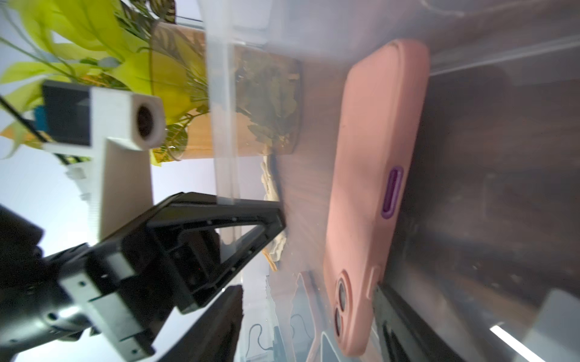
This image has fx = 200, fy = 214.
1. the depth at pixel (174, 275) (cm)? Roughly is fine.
13 cm.
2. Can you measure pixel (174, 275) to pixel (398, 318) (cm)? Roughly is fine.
13 cm.
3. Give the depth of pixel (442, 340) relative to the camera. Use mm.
57 mm.
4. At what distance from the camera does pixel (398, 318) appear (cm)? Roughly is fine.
7 cm.
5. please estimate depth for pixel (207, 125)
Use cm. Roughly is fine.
26 cm.
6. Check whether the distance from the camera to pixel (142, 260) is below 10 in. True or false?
True.
